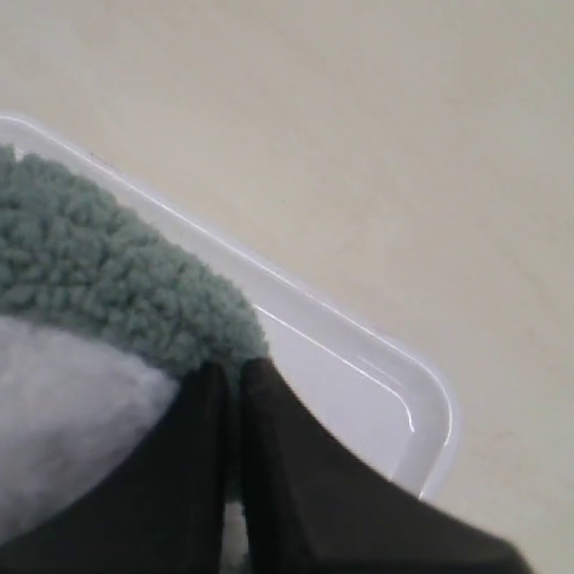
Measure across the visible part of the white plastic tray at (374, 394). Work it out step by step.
Actual size: about 23.9 cm
Edges: (33, 121), (452, 457)
Size in pixels = sqrt((452 - 33)^2 + (457 - 121)^2) = 537 px
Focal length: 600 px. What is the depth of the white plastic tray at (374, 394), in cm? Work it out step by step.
Distance from the camera = focal length * actual size / size in pixels = 600 * 23.9 / 537 = 26.7 cm
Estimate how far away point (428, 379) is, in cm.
26.1
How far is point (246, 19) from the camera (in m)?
0.304
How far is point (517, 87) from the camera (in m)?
0.301
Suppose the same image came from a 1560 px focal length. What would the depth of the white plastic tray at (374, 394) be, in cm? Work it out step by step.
Distance from the camera = focal length * actual size / size in pixels = 1560 * 23.9 / 537 = 69.4 cm
